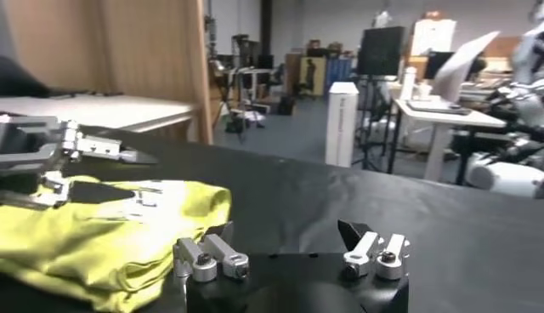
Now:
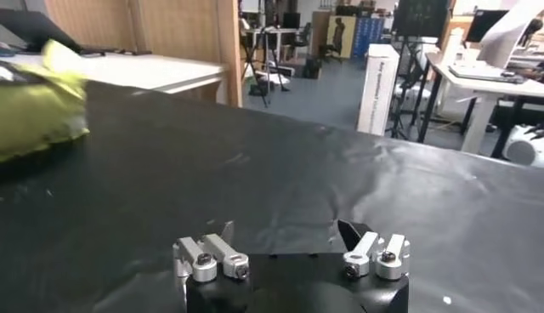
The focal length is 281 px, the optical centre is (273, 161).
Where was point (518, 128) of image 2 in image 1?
[477, 155]
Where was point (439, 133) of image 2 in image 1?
[408, 163]
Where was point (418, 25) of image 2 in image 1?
[378, 64]
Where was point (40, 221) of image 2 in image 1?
out of view
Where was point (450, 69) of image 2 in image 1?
[406, 103]
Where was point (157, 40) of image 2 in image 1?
[130, 82]
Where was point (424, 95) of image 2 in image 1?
[391, 128]
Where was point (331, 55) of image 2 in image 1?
[304, 93]
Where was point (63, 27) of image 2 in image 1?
[32, 71]
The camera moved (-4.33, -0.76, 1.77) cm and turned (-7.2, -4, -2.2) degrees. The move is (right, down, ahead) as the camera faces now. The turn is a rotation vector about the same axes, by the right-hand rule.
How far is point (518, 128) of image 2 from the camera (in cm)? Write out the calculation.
Same point in image 1: (477, 155)
Lens distortion: small
Corrected for the turn = (477, 155) rotated by (7.2, 4, 2.2) degrees = (512, 127)
Parallax in x = 512 - 518 = -6 px, too small to triangulate
Estimated depth ≈ 233.0 cm
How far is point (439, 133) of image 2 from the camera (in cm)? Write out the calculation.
Same point in image 1: (408, 163)
Lens distortion: small
Corrected for the turn = (408, 163) rotated by (7.2, 4, 2.2) degrees = (434, 133)
Parallax in x = 434 - 439 = -5 px, too small to triangulate
Estimated depth ≈ 285.1 cm
